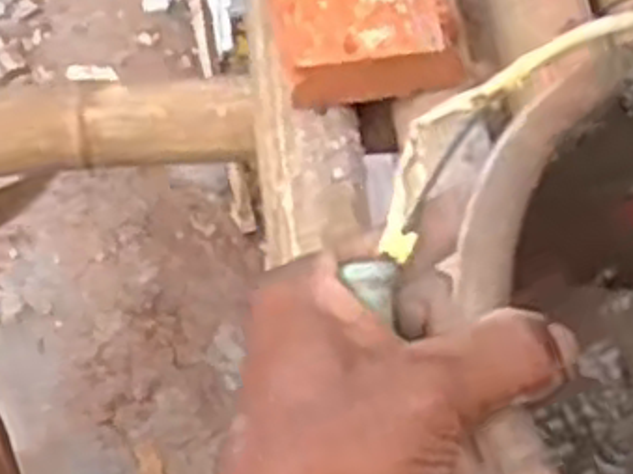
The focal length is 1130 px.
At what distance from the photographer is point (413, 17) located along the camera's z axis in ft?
2.14

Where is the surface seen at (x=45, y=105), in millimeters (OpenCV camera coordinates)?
(-173, -83, 731)

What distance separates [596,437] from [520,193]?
156mm

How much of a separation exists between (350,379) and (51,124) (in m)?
0.47

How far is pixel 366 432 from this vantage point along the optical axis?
0.30 m

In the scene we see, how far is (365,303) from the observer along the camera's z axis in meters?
0.33

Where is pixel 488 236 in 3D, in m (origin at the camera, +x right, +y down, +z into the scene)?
(0.053, 0.000, 0.353)

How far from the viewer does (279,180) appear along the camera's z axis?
66.1cm

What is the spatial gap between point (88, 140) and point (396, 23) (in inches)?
8.59

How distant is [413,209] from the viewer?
0.34m

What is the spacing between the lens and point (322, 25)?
2.128 feet

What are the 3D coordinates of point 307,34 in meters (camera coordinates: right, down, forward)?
(-0.005, -0.111, 0.644)

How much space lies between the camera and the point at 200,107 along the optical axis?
0.75 m

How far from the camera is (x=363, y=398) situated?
0.30 m

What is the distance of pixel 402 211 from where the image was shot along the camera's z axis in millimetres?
343

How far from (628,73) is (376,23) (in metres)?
0.27
